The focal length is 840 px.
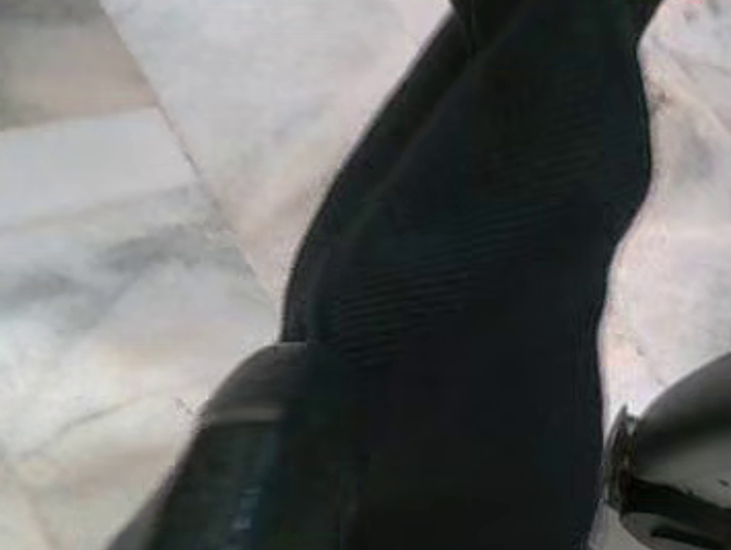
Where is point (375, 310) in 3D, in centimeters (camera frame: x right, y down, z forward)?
(0.1, 0.4, 10.1)

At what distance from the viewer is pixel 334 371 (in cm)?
8.8

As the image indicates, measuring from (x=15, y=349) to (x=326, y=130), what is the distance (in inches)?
15.85

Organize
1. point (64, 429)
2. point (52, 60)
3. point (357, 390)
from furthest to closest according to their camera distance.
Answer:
point (52, 60), point (64, 429), point (357, 390)

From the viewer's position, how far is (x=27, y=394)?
0.82 metres

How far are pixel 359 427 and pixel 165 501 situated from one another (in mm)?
26

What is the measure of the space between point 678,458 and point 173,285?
1.960ft

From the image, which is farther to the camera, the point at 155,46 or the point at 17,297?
the point at 155,46

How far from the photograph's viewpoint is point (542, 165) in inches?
3.71

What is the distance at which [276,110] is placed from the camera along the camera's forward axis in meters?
1.00

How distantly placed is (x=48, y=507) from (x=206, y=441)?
0.77 metres

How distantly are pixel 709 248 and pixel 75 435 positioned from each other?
0.73 m

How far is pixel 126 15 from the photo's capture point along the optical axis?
1.04 m

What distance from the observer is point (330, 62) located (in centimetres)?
103.7

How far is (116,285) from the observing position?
880mm

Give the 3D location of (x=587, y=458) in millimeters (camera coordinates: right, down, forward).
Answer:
(34, 28, 122)

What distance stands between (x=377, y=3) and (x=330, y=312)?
3.447ft

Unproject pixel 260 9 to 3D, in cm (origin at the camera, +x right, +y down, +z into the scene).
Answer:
(-12.7, -32.8, 106.5)

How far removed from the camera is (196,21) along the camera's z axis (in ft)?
3.43

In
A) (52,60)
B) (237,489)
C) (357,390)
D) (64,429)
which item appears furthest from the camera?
(52,60)

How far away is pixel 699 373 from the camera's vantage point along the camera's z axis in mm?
409

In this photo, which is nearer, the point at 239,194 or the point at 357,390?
the point at 357,390

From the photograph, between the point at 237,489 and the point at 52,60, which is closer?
the point at 237,489
